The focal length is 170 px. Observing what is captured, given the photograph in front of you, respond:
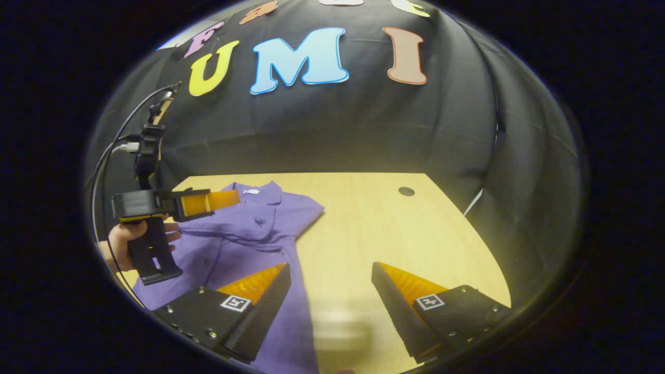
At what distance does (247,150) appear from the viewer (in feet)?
1.88

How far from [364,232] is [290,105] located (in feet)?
1.59

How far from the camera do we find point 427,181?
0.52 meters

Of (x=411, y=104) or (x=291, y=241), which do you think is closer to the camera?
(x=291, y=241)

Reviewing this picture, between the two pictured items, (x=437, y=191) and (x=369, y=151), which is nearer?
(x=437, y=191)

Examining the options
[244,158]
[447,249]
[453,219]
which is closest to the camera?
[447,249]

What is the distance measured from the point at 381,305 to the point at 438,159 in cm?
57.2

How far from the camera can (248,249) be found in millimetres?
286

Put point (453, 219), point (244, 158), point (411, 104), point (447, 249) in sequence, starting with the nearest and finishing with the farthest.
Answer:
point (447, 249) → point (453, 219) → point (411, 104) → point (244, 158)

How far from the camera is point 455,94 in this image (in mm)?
372

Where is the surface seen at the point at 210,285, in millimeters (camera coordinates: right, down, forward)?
(-227, 198, 195)

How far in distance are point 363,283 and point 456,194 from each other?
56.7 cm

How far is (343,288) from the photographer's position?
0.756 ft

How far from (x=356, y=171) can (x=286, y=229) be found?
1.231 ft

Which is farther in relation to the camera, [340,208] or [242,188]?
[242,188]

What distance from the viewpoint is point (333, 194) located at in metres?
0.48

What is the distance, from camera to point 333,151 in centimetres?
56.0

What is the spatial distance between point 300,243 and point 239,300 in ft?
0.85

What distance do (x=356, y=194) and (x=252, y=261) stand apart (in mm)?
334

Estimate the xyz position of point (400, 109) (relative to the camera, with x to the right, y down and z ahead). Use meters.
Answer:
(0.220, -0.305, 0.456)

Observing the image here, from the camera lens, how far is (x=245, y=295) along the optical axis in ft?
0.26

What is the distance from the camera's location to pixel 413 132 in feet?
1.64

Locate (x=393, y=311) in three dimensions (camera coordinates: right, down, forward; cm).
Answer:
(4.1, 9.3, 7.9)
